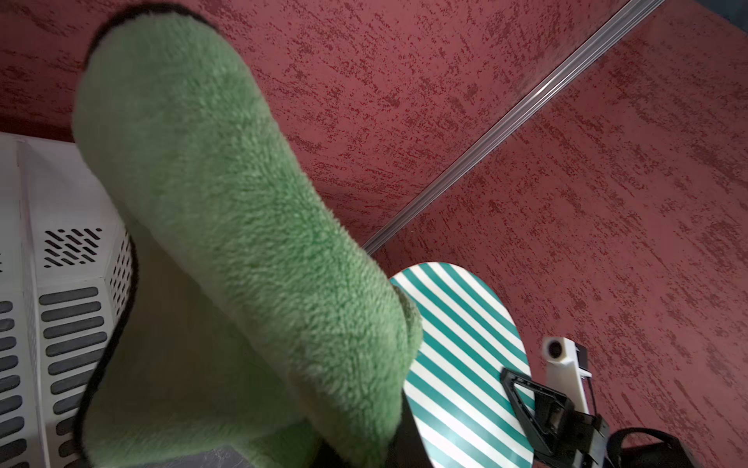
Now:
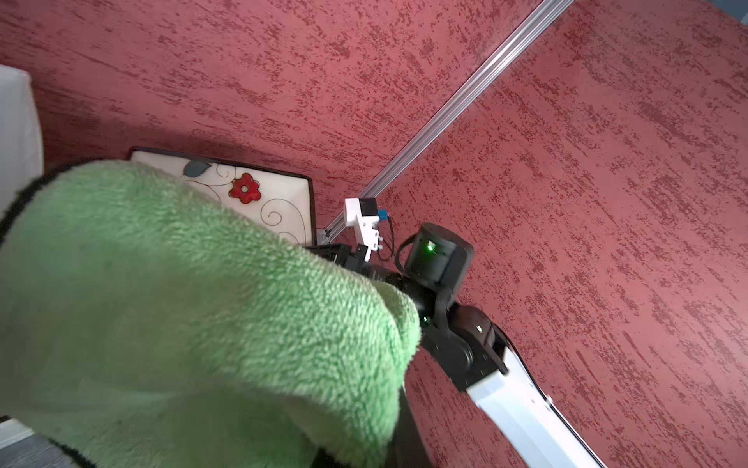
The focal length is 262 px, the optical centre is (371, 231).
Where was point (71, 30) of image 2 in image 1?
hidden
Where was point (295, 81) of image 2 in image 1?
[348, 130]
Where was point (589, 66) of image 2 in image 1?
[636, 105]
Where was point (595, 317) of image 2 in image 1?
[643, 361]
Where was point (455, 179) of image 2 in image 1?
[491, 210]
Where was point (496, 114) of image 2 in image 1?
[536, 148]
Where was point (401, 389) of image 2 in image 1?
moved
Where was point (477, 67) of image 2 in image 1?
[517, 102]
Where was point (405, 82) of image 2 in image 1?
[447, 122]
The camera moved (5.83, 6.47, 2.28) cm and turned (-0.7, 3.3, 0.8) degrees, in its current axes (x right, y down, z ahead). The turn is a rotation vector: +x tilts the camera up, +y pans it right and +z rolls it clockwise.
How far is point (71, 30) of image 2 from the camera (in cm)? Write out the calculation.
In image 1: hidden, so can't triangulate
Estimated depth ~ 28.9 cm
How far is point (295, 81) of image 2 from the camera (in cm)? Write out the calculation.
In image 1: (348, 130)
Lens distortion: small, but non-square pixels can throw off triangulation
Estimated depth ~ 45.0 cm
